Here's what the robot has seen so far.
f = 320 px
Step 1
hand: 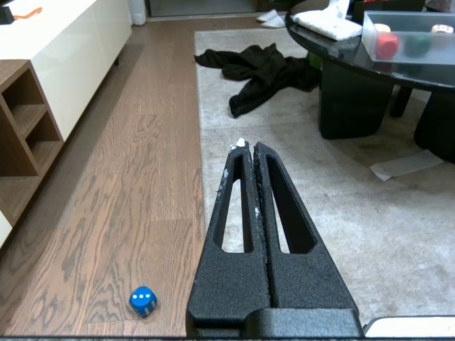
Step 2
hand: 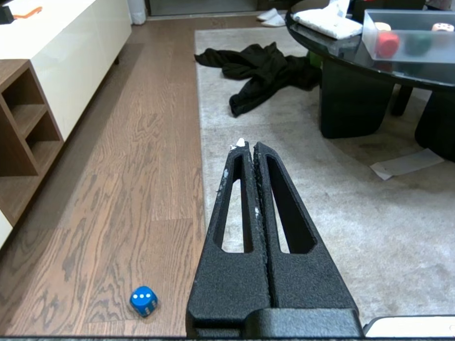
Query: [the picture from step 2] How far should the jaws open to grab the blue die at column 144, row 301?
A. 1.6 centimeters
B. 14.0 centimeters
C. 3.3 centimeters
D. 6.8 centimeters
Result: D. 6.8 centimeters
